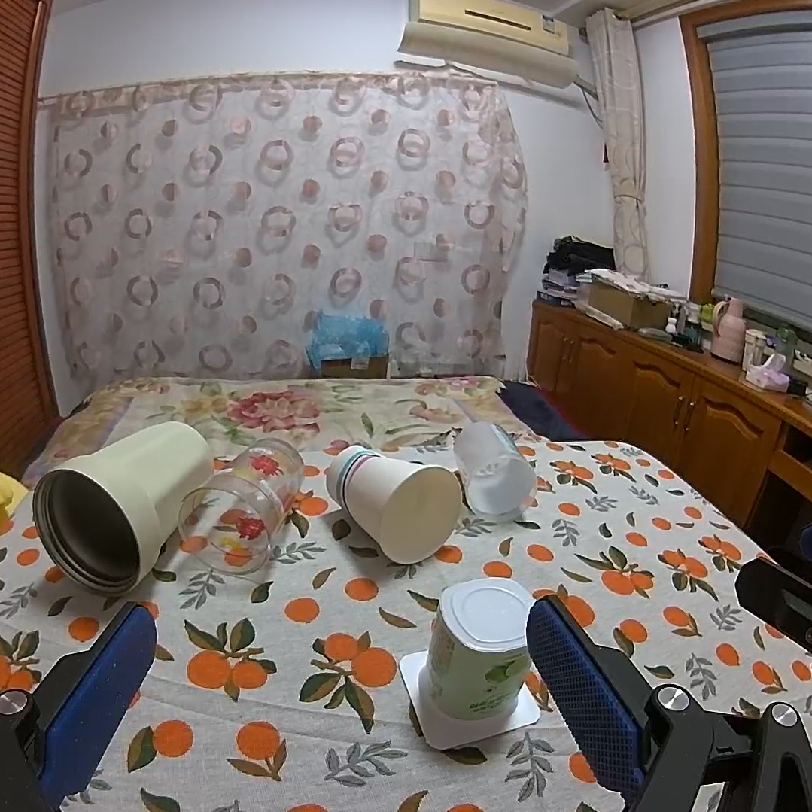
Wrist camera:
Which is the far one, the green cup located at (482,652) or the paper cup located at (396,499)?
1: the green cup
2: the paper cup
2
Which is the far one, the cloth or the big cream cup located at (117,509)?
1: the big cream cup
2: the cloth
1
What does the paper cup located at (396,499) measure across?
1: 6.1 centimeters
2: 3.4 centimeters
1
